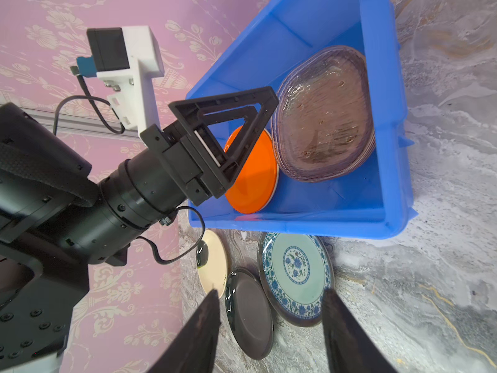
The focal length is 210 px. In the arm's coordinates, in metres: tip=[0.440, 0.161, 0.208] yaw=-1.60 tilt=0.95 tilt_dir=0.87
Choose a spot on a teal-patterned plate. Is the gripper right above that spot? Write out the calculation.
Teal-patterned plate: pixel (294, 260)
Spot straight below the gripper: (401, 243)
Offset right in the picture ≈ -0.152 m
Offset up in the picture ≈ -0.047 m
Picture right, in the arm's axes = (cos(yaw), sin(yaw)) = (cos(-1.60), sin(-1.60)) = (-0.029, -1.000)
Picture up, in the arm's axes = (-sin(yaw), cos(yaw)) = (1.000, -0.029)
Move = offset right × picture right + offset up × picture up = -0.152 × (-0.029, -1.000) + (-0.047) × (1.000, -0.029) = (-0.043, 0.153) m
Goal = tip + move = (0.440, 0.161) + (-0.043, 0.153) = (0.397, 0.314) m
Distance to move = √((-0.043)² + 0.153²) = 0.159 m
Lined up (within 0.02 m)? 0.159 ≥ 0.02, so no
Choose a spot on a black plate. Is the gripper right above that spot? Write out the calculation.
Black plate: pixel (246, 302)
Spot straight below the gripper: (401, 243)
Offset right in the picture ≈ -0.274 m
Offset up in the picture ≈ -0.148 m
Picture right, in the arm's axes = (cos(yaw), sin(yaw)) = (cos(-1.60), sin(-1.60)) = (-0.029, -1.000)
Picture up, in the arm's axes = (-sin(yaw), cos(yaw)) = (1.000, -0.029)
Move = offset right × picture right + offset up × picture up = -0.274 × (-0.029, -1.000) + (-0.148) × (1.000, -0.029) = (-0.140, 0.278) m
Goal = tip + move = (0.440, 0.161) + (-0.140, 0.278) = (0.300, 0.439) m
Distance to move = √((-0.140)² + 0.278²) = 0.311 m
Lined up (within 0.02 m)? 0.311 ≥ 0.02, so no
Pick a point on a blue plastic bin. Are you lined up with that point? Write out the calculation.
Blue plastic bin: pixel (358, 205)
Spot straight below the gripper: (401, 243)
Offset right in the picture ≈ -0.044 m
Offset up in the picture ≈ 0.038 m
Picture right, in the arm's axes = (cos(yaw), sin(yaw)) = (cos(-1.60), sin(-1.60)) = (-0.029, -1.000)
Picture up, in the arm's axes = (-sin(yaw), cos(yaw)) = (1.000, -0.029)
Move = offset right × picture right + offset up × picture up = -0.044 × (-0.029, -1.000) + 0.038 × (1.000, -0.029) = (0.039, 0.043) m
Goal = tip + move = (0.440, 0.161) + (0.039, 0.043) = (0.479, 0.204) m
Distance to move = √(0.039² + 0.043²) = 0.058 m
Lined up (within 0.02 m)? 0.058 ≥ 0.02, so no
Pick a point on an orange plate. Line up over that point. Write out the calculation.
Orange plate: pixel (250, 193)
Spot straight below the gripper: (401, 243)
Offset right in the picture ≈ -0.235 m
Offset up in the picture ≈ 0.053 m
Picture right, in the arm's axes = (cos(yaw), sin(yaw)) = (cos(-1.60), sin(-1.60)) = (-0.029, -1.000)
Picture up, in the arm's axes = (-sin(yaw), cos(yaw)) = (1.000, -0.029)
Move = offset right × picture right + offset up × picture up = -0.235 × (-0.029, -1.000) + 0.053 × (1.000, -0.029) = (0.060, 0.233) m
Goal = tip + move = (0.440, 0.161) + (0.060, 0.233) = (0.500, 0.394) m
Distance to move = √(0.060² + 0.233²) = 0.241 m
Lined up already (within 0.02 m)? 0.241 ≥ 0.02, so no
